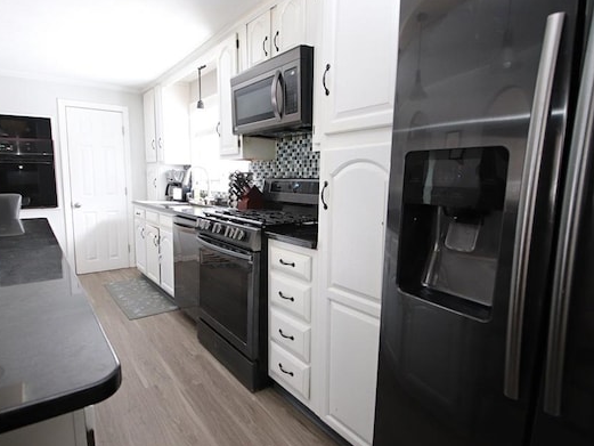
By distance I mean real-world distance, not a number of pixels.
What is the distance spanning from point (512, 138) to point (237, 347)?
72.2 inches

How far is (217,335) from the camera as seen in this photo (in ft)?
7.80

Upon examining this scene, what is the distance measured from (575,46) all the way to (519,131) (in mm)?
171

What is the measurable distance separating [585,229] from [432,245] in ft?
1.43

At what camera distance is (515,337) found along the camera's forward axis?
805 millimetres

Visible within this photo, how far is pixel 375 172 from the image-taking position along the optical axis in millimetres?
1356

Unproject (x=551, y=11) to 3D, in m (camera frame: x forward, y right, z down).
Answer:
(0.76, 0.50, -0.42)

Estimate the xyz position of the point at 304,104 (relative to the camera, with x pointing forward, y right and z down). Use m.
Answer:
(2.03, 0.04, -0.66)

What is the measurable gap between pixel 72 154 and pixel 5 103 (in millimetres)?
809

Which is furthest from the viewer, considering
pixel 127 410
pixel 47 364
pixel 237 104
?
pixel 237 104

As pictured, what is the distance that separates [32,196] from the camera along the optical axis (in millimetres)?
3967

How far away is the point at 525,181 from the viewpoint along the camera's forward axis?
779 millimetres

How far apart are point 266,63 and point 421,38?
1.38 m

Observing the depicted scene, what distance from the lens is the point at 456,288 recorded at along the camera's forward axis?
1.06 meters

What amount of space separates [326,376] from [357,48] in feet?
4.54

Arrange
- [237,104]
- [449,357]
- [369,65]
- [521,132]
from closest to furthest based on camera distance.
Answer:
[521,132] → [449,357] → [369,65] → [237,104]

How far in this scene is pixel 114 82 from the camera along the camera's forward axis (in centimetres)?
423

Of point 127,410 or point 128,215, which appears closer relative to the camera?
point 127,410

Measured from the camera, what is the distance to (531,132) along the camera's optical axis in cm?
77

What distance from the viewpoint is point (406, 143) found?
1077 millimetres

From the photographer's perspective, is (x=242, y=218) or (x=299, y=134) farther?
(x=299, y=134)

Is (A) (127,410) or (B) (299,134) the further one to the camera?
(B) (299,134)

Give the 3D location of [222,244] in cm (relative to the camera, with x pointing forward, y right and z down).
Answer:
(225, -47, 14)
